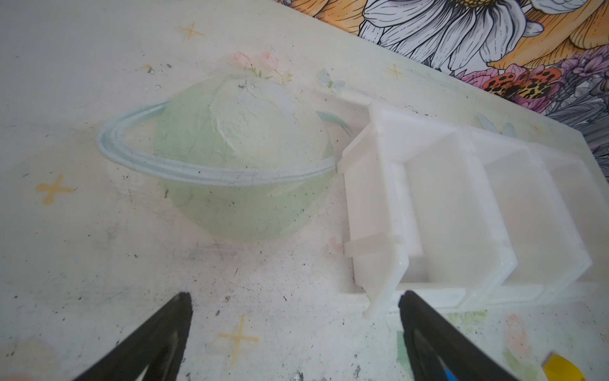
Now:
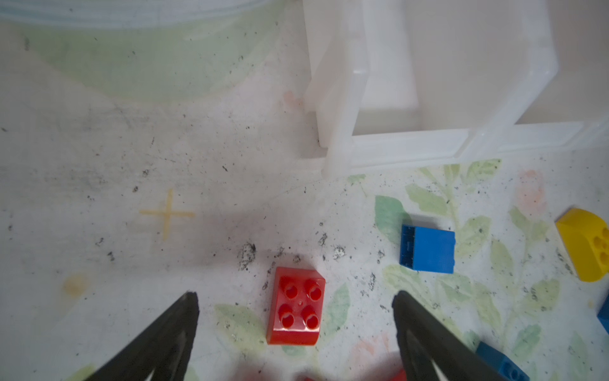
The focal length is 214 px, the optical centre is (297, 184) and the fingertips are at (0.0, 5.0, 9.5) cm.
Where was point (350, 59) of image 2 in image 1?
[396, 255]
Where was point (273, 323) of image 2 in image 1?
out of view
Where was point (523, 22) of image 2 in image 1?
[491, 228]
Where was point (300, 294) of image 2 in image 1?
out of view
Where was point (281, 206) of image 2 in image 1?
[325, 336]
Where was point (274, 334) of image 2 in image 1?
out of view
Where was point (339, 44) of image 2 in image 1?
[387, 241]
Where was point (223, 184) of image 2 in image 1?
[283, 312]
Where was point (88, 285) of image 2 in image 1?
out of view
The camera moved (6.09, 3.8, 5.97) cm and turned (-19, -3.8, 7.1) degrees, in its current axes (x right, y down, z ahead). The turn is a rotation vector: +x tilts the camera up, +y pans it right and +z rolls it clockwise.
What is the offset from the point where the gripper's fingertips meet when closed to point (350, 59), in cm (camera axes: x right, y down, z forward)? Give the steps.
In image 1: (396, 255)
Lens distortion: small, but non-square pixels can throw off triangulation
Estimated depth ~ 9.5 cm
Right of the camera ~ 2.3 cm
Down from the camera ~ -5.2 cm
From the fingertips = (right, down, depth) - fingertips = (2.3, -5.2, 9.5) - (0.0, 5.0, 9.5) = (2.3, -10.2, 0.0) cm
Between the fingers? no
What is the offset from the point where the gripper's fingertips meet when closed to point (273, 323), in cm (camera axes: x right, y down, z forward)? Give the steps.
In image 1: out of view, so can't triangulate
Estimated depth ~ 13.1 cm
Right of the camera ~ -1.5 cm
Down from the camera ~ 7.9 cm
From the fingertips = (right, down, depth) - fingertips = (-1.5, 7.9, 13.1) - (0.0, 5.0, 9.5) = (-1.5, 2.9, 3.6) cm
Between the fingers? no
